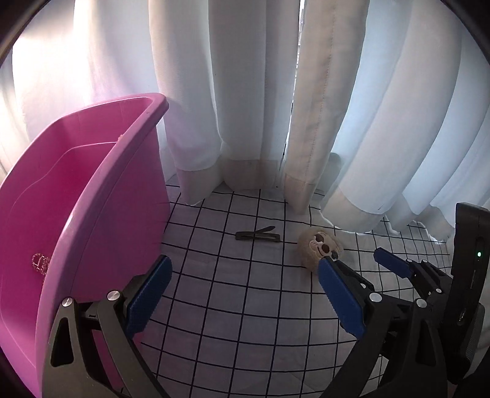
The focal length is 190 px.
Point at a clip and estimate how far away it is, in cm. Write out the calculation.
Position in the image: (257, 236)
Edges: (235, 234), (278, 234)
Size in pixels = 278 - 235 = 43 px
Real size ≈ 6.8 cm
Depth = focal length * real size / size in pixels = 190 * 6.8 / 43 = 30.0 cm
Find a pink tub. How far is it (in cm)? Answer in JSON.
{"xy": [91, 199], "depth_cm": 8.1}
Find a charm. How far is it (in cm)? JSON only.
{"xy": [318, 248], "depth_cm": 23.7}
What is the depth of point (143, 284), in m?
0.07
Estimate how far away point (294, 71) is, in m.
0.17
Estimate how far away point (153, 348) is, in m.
0.17
